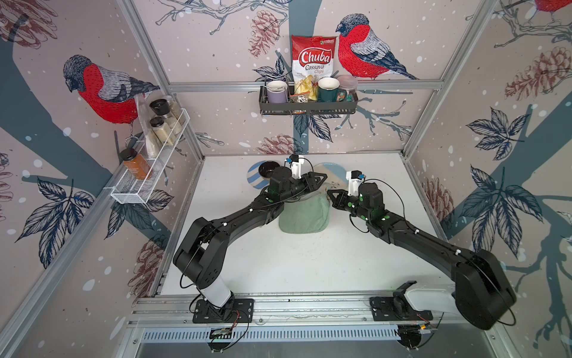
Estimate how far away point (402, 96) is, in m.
1.033
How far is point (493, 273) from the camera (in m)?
0.429
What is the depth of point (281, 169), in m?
0.671
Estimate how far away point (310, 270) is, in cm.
84.2
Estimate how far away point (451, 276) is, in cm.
46.0
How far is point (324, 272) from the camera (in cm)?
83.4
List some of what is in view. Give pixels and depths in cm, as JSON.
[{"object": "pink lidded jar", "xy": [348, 83], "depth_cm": 86.0}, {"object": "green mug", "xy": [329, 89], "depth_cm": 81.3}]
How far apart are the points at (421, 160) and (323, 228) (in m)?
0.711
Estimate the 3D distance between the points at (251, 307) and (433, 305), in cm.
55.2
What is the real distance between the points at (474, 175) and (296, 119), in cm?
79.4
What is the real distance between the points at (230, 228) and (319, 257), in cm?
49.2
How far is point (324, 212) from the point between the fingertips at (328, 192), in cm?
8.4
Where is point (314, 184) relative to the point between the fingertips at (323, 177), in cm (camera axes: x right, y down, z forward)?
-4.2, 2.2, -7.3
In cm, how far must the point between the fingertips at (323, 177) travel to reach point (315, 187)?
8.8
